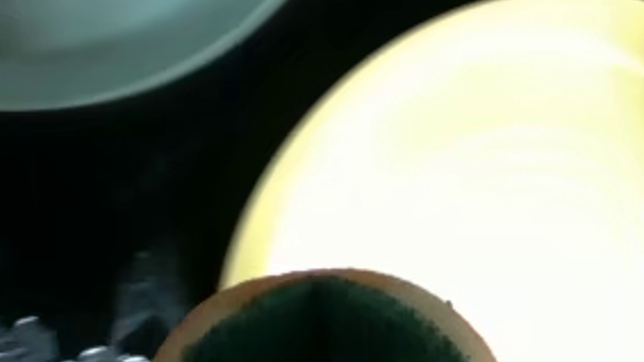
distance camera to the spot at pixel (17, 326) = 191mm
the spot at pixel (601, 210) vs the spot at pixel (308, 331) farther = the spot at pixel (601, 210)
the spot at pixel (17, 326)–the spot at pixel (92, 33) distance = 79mm
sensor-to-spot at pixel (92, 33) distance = 190mm
